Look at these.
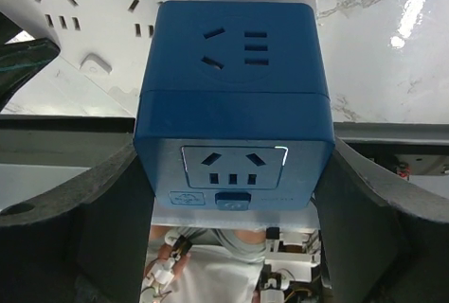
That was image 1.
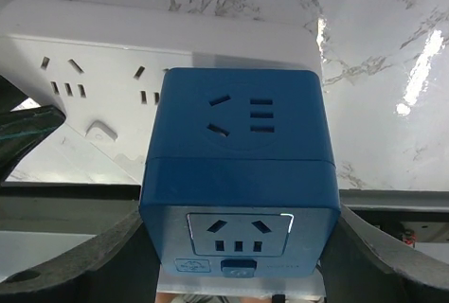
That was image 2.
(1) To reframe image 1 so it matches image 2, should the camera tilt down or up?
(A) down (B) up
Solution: (B)
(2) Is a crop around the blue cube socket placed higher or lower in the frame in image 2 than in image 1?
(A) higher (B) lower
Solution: (B)
